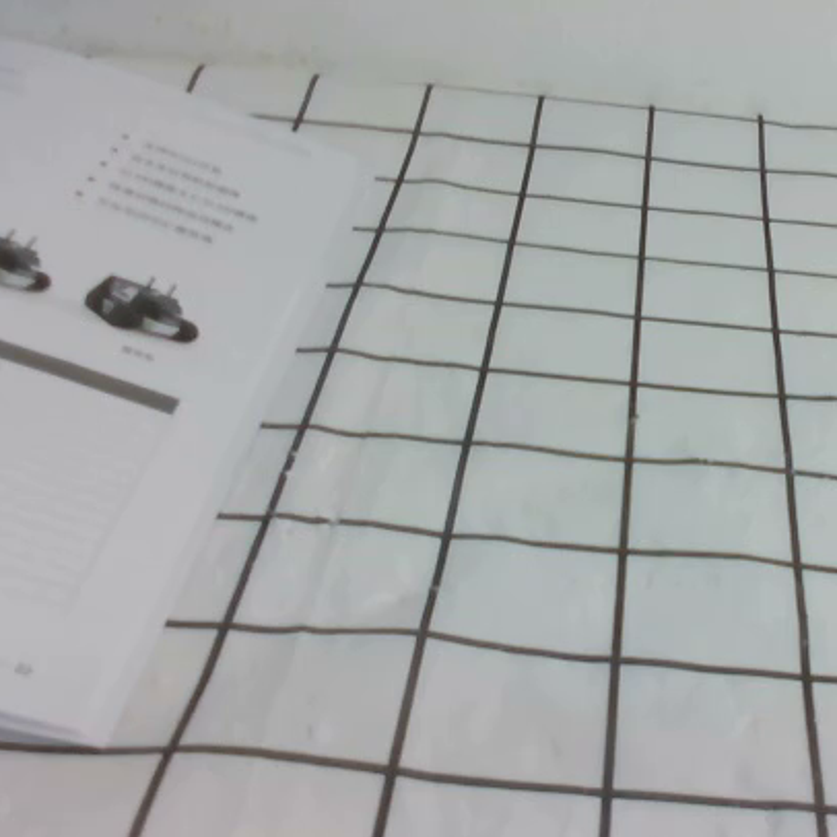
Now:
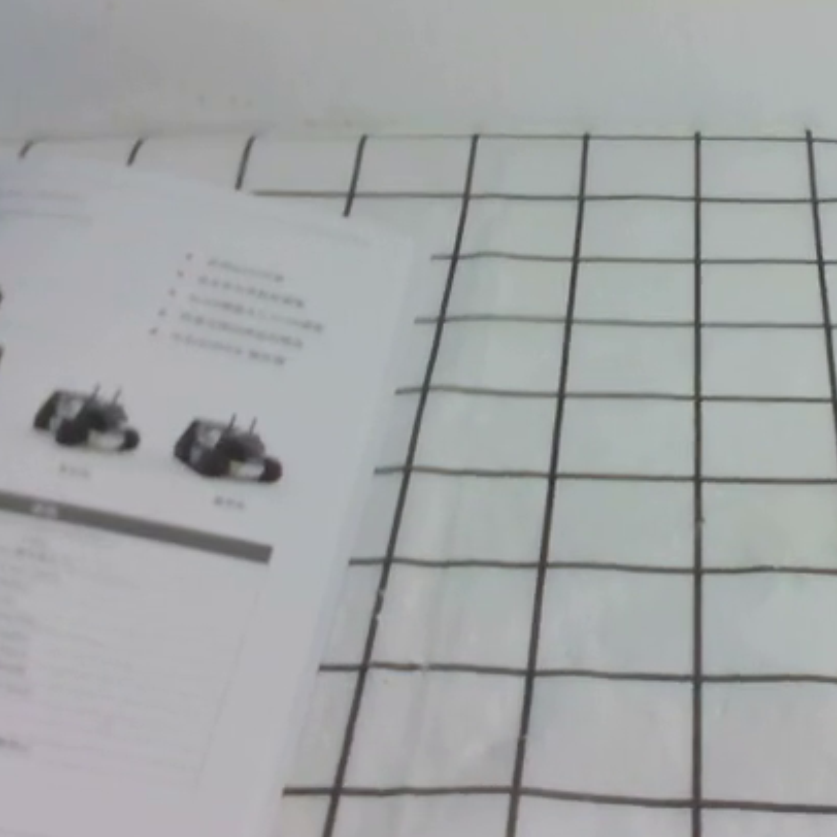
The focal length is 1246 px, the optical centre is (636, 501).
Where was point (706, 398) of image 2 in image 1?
[646, 318]
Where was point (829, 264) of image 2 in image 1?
[775, 222]
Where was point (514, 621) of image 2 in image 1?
[433, 486]
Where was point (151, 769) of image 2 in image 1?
[22, 585]
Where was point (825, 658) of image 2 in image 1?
[756, 541]
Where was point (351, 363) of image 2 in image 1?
[282, 257]
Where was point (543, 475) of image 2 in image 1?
[474, 368]
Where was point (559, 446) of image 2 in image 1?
[493, 345]
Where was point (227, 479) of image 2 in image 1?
[139, 332]
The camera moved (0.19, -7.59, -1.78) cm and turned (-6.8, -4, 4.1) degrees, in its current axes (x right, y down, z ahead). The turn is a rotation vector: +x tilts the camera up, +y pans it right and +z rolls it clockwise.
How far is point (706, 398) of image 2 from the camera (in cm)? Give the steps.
Same point in image 1: (646, 318)
Lens distortion: small
Corrected for the turn = (646, 318) rotated by (6.8, 4, -4.1) degrees = (716, 159)
Shift in y = 159 - 398 = -239 px
Pixels from centre = 159 - 501 = -342 px
Depth = (focal length × move down - pixels from centre × move ahead) / shift = (1246 × (-7.59) - (-342) × (-1.78)) / (-239) = (-9457.14 - 608.76) / (-239) = -10065.9 / (-239) = 42.1 cm
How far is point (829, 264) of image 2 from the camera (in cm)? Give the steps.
Same point in image 1: (775, 222)
Lens distortion: small
Corrected for the turn = (775, 222) rotated by (6.8, 4, -4.1) degrees = (844, 45)
Shift in y = 45 - 264 = -219 px
Pixels from centre = 45 - 501 = -456 px
Depth = (focal length × move down - pixels from centre × move ahead) / shift = (1246 × (-7.59) - (-456) × (-1.78)) / (-219) = (-9457.14 - 811.68) / (-219) = -10268.82 / (-219) = 46.9 cm
